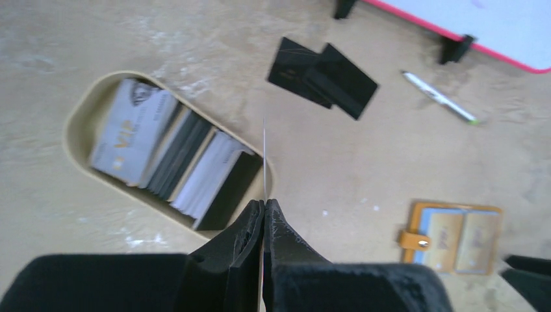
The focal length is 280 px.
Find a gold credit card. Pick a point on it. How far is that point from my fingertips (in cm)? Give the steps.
Where the fingertips would meet: at (265, 206), depth: about 14.8 cm
Gold credit card: at (475, 253), depth: about 40.1 cm
Ahead = object depth - fingertip depth = 40.1 - 14.8 = 25.3 cm
Right of the fingertips: about 29.2 cm
Down from the fingertips: about 11.2 cm
Straight-line distance = sqrt(ahead^2 + right^2 + down^2) = sqrt(25.3^2 + 29.2^2 + 11.2^2) = 40.2 cm
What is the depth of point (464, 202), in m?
0.398
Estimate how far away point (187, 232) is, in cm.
30.8
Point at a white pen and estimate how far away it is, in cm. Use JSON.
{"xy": [431, 92], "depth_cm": 35.7}
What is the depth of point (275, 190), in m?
0.327
